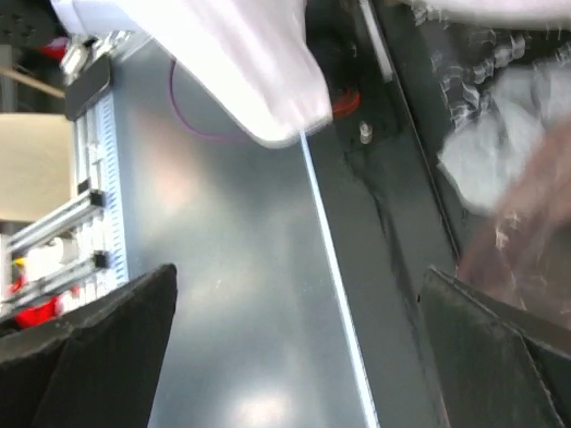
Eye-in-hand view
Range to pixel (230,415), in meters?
0.509 meters.
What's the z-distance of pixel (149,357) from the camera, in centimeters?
12.5 centimeters.
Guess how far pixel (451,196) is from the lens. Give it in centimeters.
41.8 centimeters.
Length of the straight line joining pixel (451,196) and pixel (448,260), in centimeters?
6.4 centimeters.
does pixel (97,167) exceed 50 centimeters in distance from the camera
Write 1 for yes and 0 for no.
1
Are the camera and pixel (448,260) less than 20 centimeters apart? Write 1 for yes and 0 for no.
0
